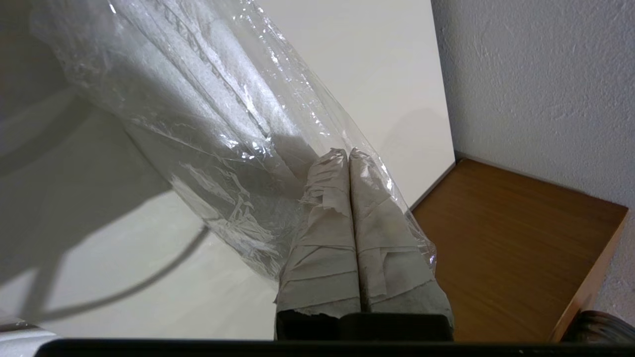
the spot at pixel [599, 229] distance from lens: 27.7 cm
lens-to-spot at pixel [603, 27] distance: 21.5 cm
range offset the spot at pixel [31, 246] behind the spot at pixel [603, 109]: 5.2 cm
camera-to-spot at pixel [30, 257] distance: 30.3 cm
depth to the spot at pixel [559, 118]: 27.6 cm
